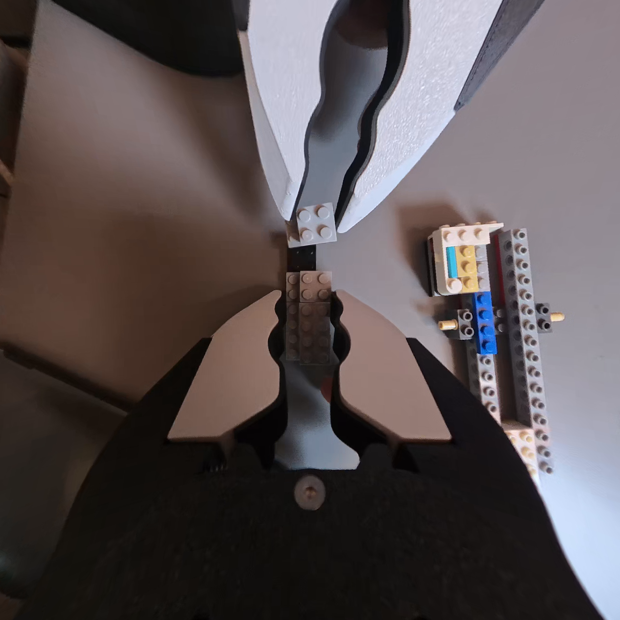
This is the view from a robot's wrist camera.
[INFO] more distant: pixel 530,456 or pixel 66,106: pixel 66,106
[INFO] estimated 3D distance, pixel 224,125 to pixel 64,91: 99 mm
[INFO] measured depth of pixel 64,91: 156 mm
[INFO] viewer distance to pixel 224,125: 155 mm
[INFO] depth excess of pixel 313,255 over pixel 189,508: 94 mm
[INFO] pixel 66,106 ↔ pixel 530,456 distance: 325 mm
